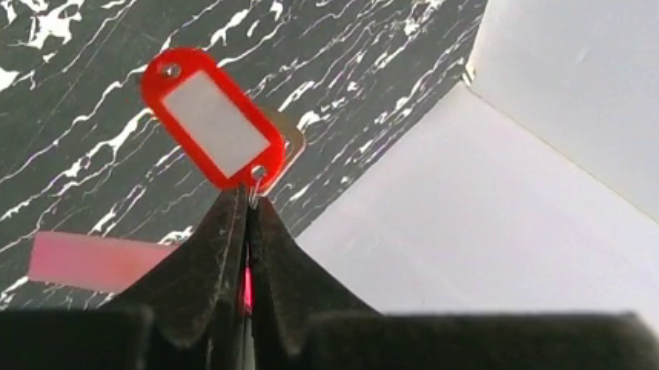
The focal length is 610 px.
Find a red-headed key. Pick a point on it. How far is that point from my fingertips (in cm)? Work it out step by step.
Where the fingertips would meet: pixel (245, 208), depth ≈ 14.9 cm
Red-headed key: pixel (212, 118), depth ≈ 15.9 cm
Forward = object depth - fingertip depth = 15.9 - 14.9 = 1.0 cm
Right of the fingertips ≈ -0.9 cm
Down from the fingertips ≈ -2.2 cm
Total distance = √(forward² + right² + down²) = √(1.0² + (-0.9)² + (-2.2)²) = 2.6 cm
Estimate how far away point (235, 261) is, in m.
0.10
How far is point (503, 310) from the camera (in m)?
0.70
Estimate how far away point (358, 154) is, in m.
0.68
